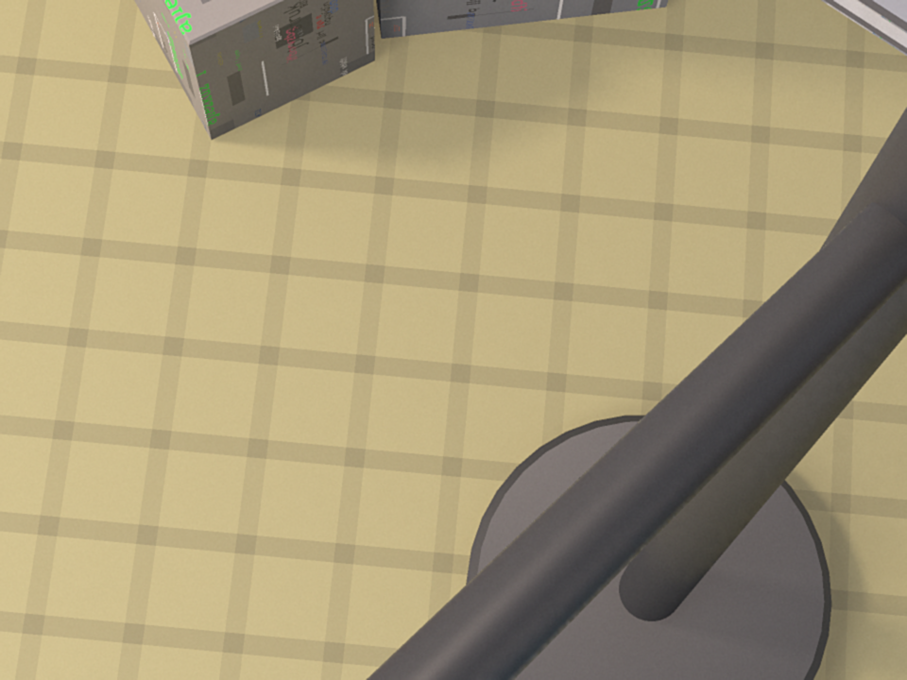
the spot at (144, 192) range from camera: 64.6 centimetres
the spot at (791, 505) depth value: 60.7 centimetres
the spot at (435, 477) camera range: 62.1 centimetres
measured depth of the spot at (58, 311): 63.4 centimetres
